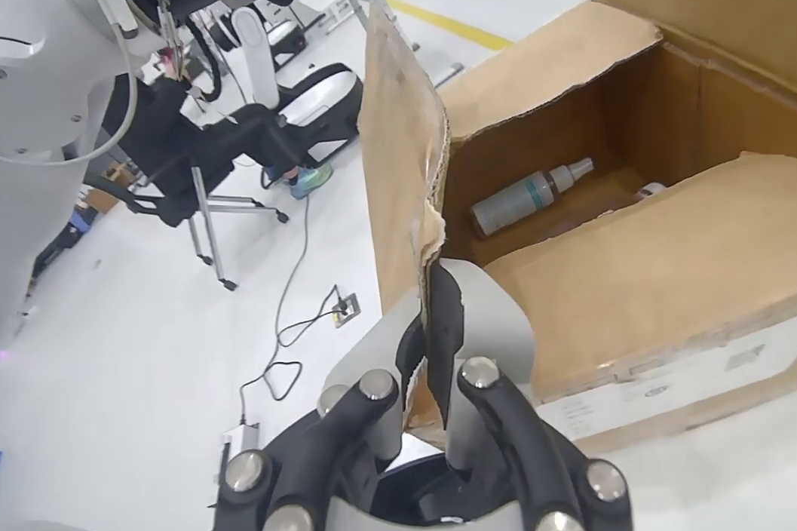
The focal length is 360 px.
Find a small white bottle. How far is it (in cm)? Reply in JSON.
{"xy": [541, 188], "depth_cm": 35.6}
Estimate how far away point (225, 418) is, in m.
1.414
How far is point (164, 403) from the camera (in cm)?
164.8
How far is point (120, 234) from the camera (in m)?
3.321
